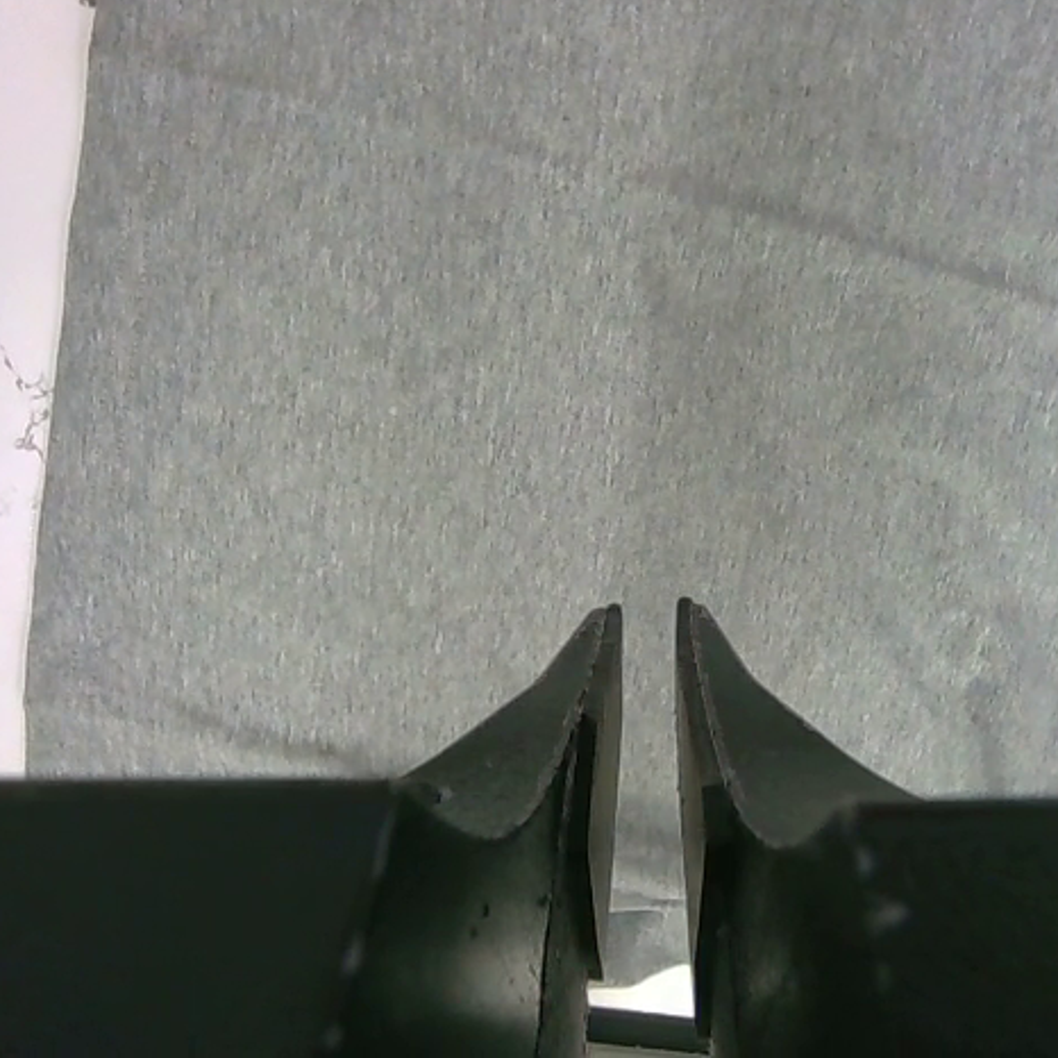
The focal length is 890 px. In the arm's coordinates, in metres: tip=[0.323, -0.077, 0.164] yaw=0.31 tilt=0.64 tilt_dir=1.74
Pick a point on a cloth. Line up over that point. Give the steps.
Cloth: pixel (902, 318)
Spot straight below the gripper: (605, 459)
Error right in the picture ≈ 0.098 m
Error up in the picture ≈ 0.045 m
Picture right, in the arm's axes = (cos(yaw), sin(yaw)) = (cos(0.31), sin(0.31)) = (0.952, 0.305)
Picture up, in the arm's axes = (-sin(yaw), cos(yaw)) = (-0.305, 0.952)
Move = error right × picture right + error up × picture up = 0.098 × (0.952, 0.305) + 0.045 × (-0.305, 0.952) = (0.080, 0.073) m
Goal = tip + move = (0.323, -0.077) + (0.080, 0.073) = (0.403, -0.004) m
Distance to move = √(0.080² + 0.073²) = 0.108 m
Lined up already (within 0.02 m)? 0.108 ≥ 0.02, so no
